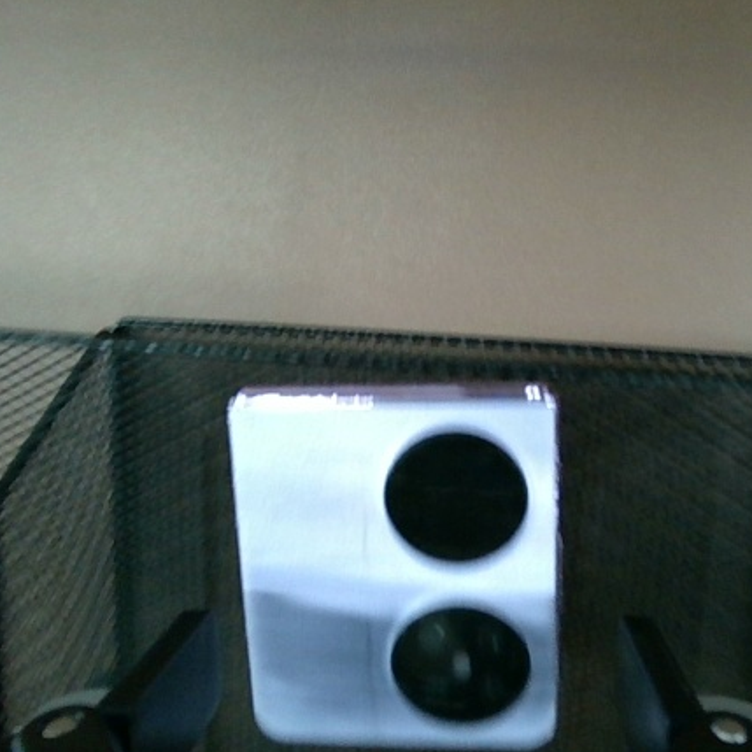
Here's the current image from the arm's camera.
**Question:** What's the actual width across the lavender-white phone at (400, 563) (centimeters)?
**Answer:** About 7.3 cm, judging by the image.

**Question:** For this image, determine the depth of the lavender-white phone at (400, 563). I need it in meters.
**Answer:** It's roughly 0.152 m from the lens.

